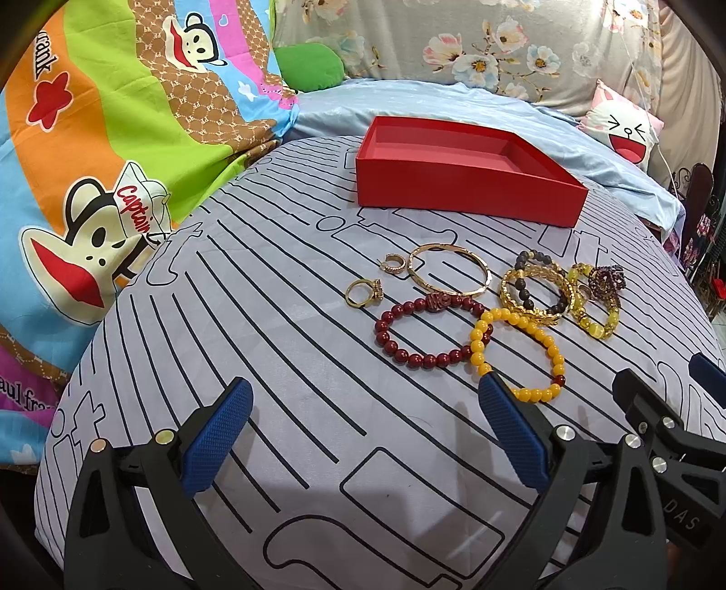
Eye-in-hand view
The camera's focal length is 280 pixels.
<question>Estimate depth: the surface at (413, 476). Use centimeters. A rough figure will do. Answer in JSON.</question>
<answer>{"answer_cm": 10}</answer>
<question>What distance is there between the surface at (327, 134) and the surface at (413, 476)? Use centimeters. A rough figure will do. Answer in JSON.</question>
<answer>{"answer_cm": 61}</answer>
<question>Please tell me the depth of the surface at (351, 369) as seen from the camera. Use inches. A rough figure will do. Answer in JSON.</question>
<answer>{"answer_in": 6}</answer>
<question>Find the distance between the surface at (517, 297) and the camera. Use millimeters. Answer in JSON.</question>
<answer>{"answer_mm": 176}</answer>
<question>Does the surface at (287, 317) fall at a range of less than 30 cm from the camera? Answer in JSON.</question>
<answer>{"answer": true}</answer>
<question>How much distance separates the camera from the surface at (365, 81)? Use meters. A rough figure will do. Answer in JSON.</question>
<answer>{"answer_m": 0.99}</answer>
